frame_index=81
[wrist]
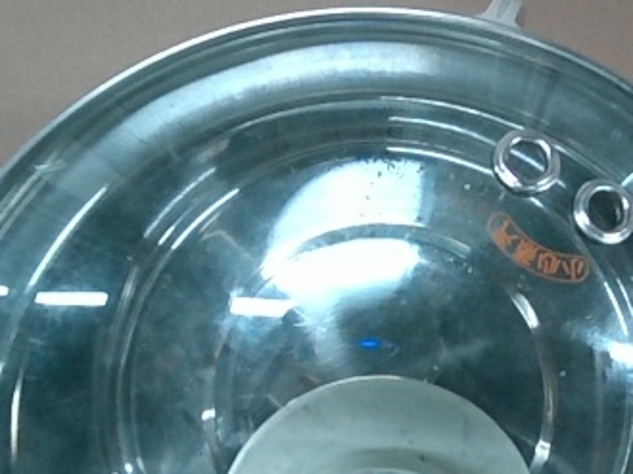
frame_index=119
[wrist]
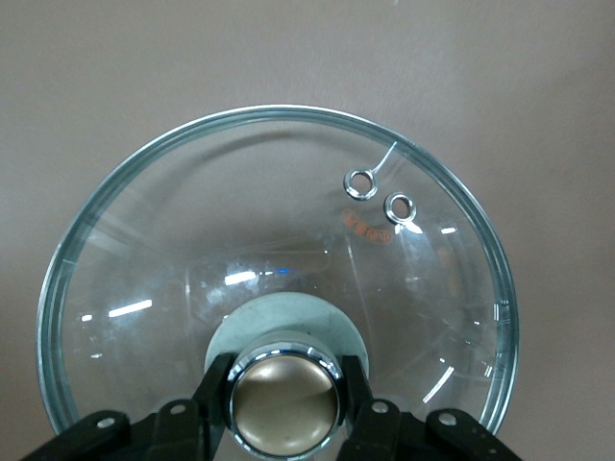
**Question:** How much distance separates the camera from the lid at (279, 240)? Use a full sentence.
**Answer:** The picture puts the lid at (279, 240) at a depth of 0.224 m.

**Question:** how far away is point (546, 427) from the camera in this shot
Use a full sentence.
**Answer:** In this image, the depth of point (546, 427) is roughly 0.249 m.

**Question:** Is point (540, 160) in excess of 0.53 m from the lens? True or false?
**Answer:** false

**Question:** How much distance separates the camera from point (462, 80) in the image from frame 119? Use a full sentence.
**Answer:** The distance between the camera and point (462, 80) in the image from frame 119 comes out to 0.219 m.

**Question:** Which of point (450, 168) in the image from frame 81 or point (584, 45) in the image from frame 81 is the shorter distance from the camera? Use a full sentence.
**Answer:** Of point (450, 168) in the image from frame 81 and point (584, 45) in the image from frame 81, nearest the camera position is point (450, 168) in the image from frame 81.

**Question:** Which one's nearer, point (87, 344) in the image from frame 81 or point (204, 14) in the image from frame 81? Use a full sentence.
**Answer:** Of point (87, 344) in the image from frame 81 and point (204, 14) in the image from frame 81, nearest the camera position is point (87, 344) in the image from frame 81.

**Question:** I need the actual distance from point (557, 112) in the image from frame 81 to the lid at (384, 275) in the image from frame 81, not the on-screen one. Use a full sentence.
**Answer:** In the real scene, point (557, 112) in the image from frame 81 and the lid at (384, 275) in the image from frame 81 are separated by 0.064 m, point to point.

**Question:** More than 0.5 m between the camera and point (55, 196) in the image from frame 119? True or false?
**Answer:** false

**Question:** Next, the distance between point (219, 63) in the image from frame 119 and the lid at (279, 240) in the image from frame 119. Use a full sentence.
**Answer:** The estimated distance from the lid at (279, 240) in the image from frame 119 to point (219, 63) in the image from frame 119 is 0.109 m.

